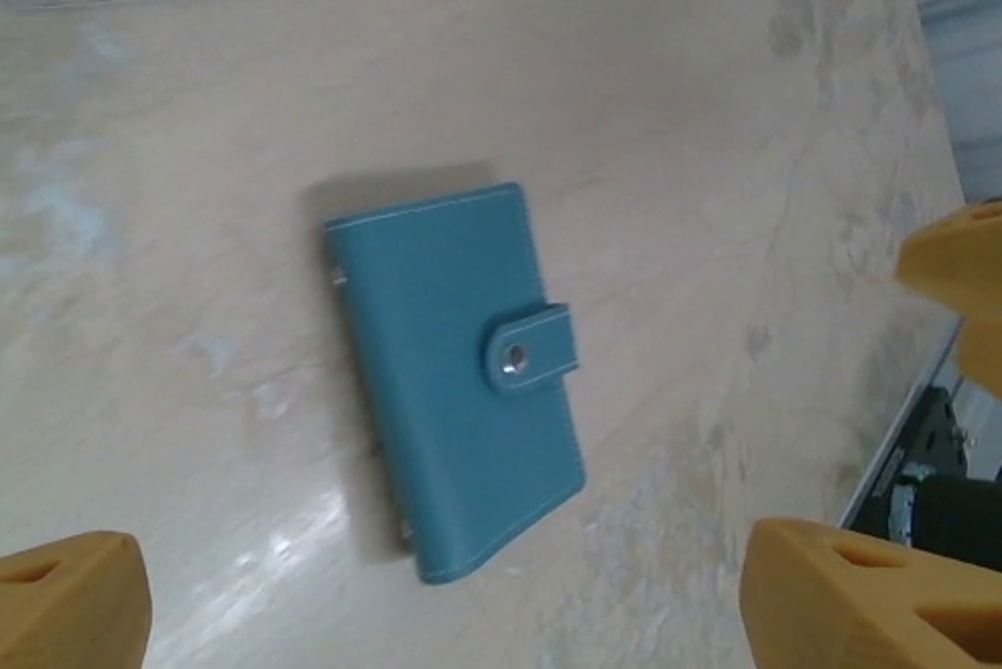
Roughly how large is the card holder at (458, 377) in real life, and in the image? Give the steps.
Physical span ≈ 10.3 cm
Opposite edges: (423, 201), (518, 536)
Apparent span = √((518 - 423)² + (536 - 201)²) = 348 px
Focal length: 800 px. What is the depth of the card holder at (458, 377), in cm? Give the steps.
Depth = focal length × physical span / apparent span = 800 × 10.3 / 348 = 23.7 cm
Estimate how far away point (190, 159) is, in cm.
20.0
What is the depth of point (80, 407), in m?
0.179
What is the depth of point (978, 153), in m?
0.615
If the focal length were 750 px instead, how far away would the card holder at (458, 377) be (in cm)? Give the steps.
Depth = focal length × physical span / apparent span = 750 × 10.3 / 348 = 22.2 cm
